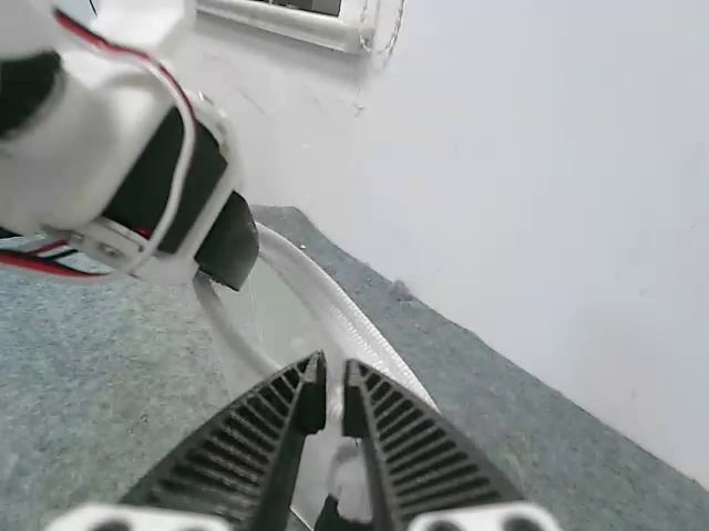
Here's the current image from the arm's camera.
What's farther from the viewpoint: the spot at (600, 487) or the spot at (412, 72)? The spot at (412, 72).
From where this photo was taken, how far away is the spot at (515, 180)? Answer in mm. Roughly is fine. 485 millimeters.
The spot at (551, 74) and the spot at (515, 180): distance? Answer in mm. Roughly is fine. 98 millimeters.
